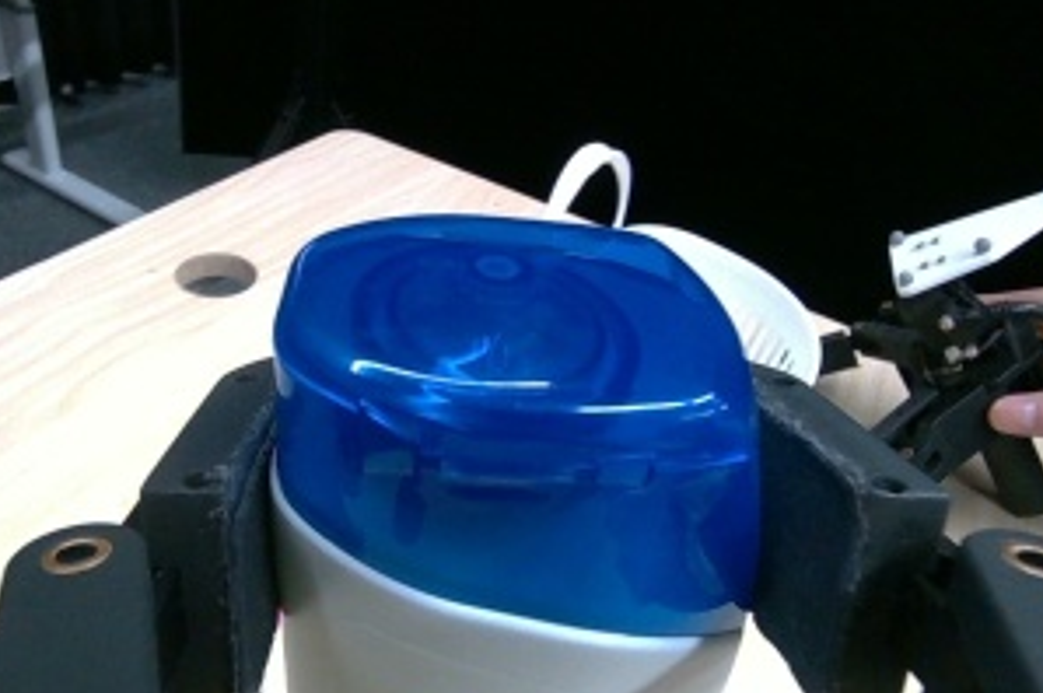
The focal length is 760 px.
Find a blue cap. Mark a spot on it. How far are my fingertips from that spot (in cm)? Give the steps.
Where the fingertips would meet: at (502, 411), depth ≈ 11.4 cm
Blue cap: at (516, 404), depth ≈ 6.9 cm
Forward = object depth − fingertip depth = 6.9 − 11.4 = -4.5 cm
Right of the fingertips ≈ -0.3 cm
Down from the fingertips ≈ -0.4 cm
Total distance = √(forward² + right² + down²) = √((-4.5)² + (-0.3)² + (-0.4)²) = 4.5 cm
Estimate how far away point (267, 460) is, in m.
0.084
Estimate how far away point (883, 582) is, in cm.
7.2
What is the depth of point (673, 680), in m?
0.081
